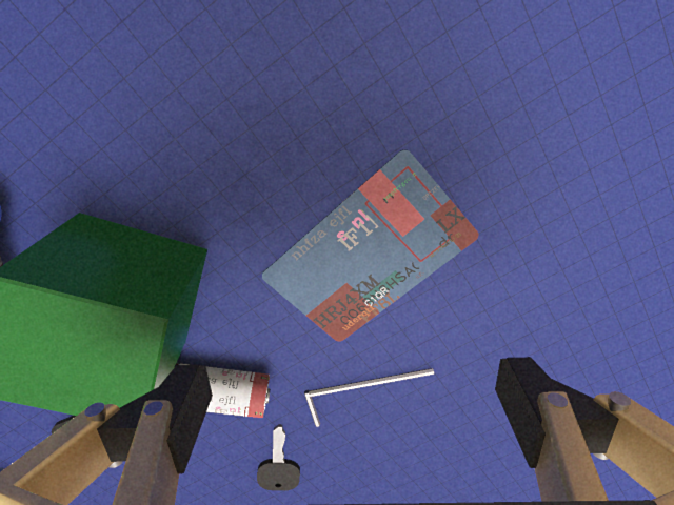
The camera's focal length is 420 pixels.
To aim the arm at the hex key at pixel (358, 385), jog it 0.2 in to the right and 2.8 in down.
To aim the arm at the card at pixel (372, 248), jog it 0.4 in to the right and 0.3 in up.
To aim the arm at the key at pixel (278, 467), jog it 1.6 in to the left and 5.3 in down.
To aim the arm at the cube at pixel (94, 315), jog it 3.3 in to the left and 0.4 in up.
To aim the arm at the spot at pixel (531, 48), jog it 2.6 in to the right and 3.4 in up.
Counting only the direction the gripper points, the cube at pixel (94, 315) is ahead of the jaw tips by 0.6 in.
